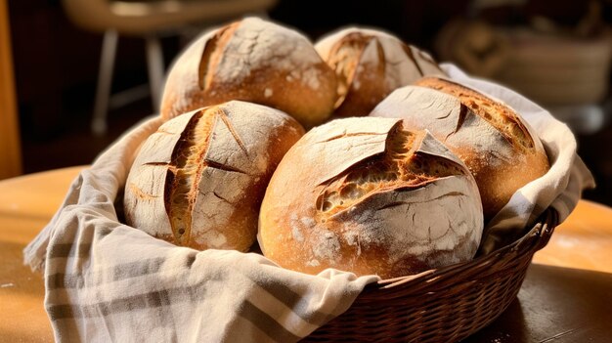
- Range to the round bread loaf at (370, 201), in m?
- 0.886 metres from the camera.
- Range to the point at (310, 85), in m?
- 1.117 metres from the camera.
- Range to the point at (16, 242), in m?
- 1.143 metres from the camera.
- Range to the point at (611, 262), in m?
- 1.096 metres from the camera.
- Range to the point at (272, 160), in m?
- 0.996 metres from the camera.
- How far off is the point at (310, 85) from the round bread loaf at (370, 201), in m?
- 0.257 metres or so.
